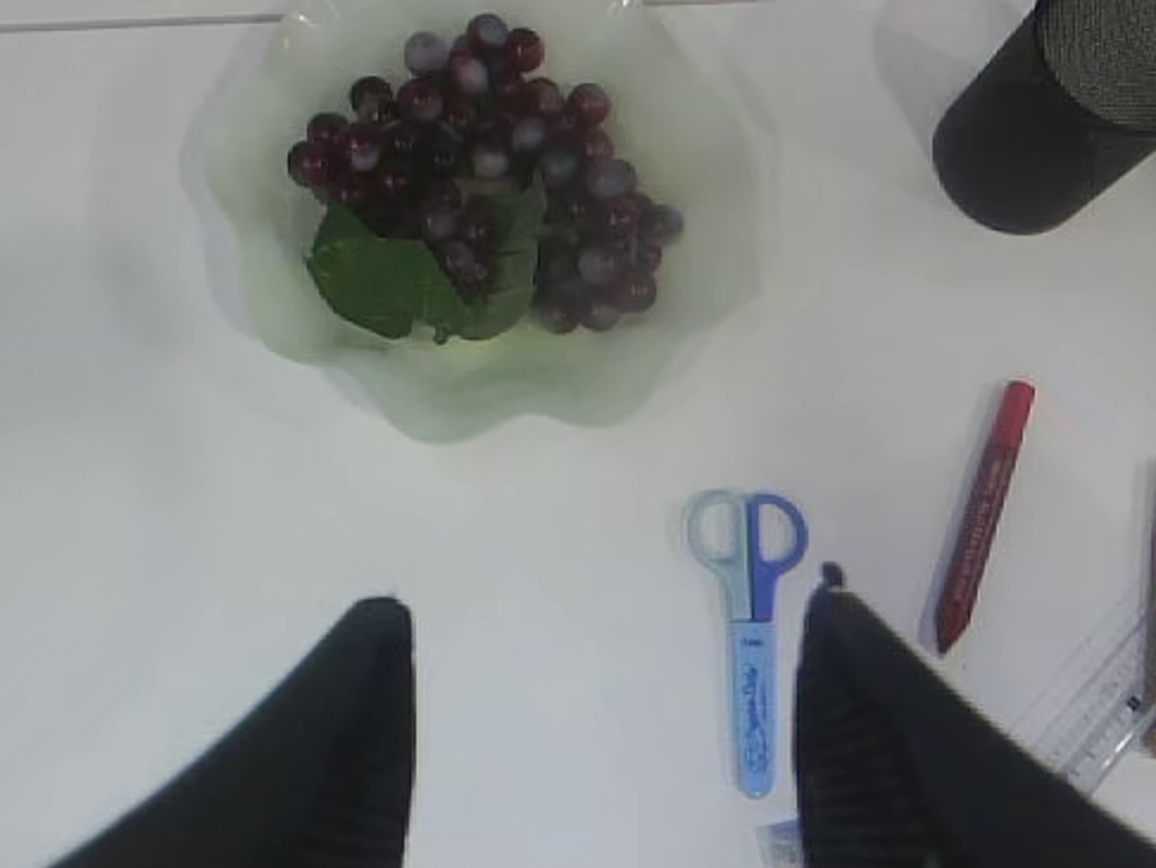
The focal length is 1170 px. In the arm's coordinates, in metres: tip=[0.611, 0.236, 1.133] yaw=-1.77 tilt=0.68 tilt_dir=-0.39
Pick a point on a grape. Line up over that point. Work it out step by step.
Grape: pixel (424, 51)
Going straight down, the gripper lands at: (454, 715)
Gap right in the image ≈ -0.025 m
Gap up in the image ≈ 0.258 m
Image right, in the arm's axes = (cos(yaw), sin(yaw)) = (cos(-1.77), sin(-1.77)) = (-0.198, -0.980)
Image up, in the arm's axes = (-sin(yaw), cos(yaw)) = (0.980, -0.198)
Move = gap right · image right + gap up · image up = -0.025 · (-0.198, -0.980) + 0.258 · (0.980, -0.198) = (0.258, -0.027) m
Target = tip + move = (0.611, 0.236) + (0.258, -0.027) = (0.869, 0.209) m
Distance to move = √(0.258² + (-0.027)²) = 0.259 m
Lined up before moving (within 0.02 m)? 0.259 ≥ 0.02, so no
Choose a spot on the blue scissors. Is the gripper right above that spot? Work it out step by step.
Blue scissors: pixel (740, 564)
Going straight down, the gripper lands at: (454, 715)
Gap right in the image ≈ 0.119 m
Gap up in the image ≈ 0.062 m
Image right, in the arm's axes = (cos(yaw), sin(yaw)) = (cos(-1.77), sin(-1.77)) = (-0.198, -0.980)
Image up, in the arm's axes = (-sin(yaw), cos(yaw)) = (0.980, -0.198)
Move = gap right · image right + gap up · image up = 0.119 · (-0.198, -0.980) + 0.062 · (0.980, -0.198) = (0.037, -0.129) m
Target = tip + move = (0.611, 0.236) + (0.037, -0.129) = (0.648, 0.107) m
Distance to move = √(0.037² + (-0.129)²) = 0.134 m
Lined up (within 0.02 m)? 0.134 ≥ 0.02, so no
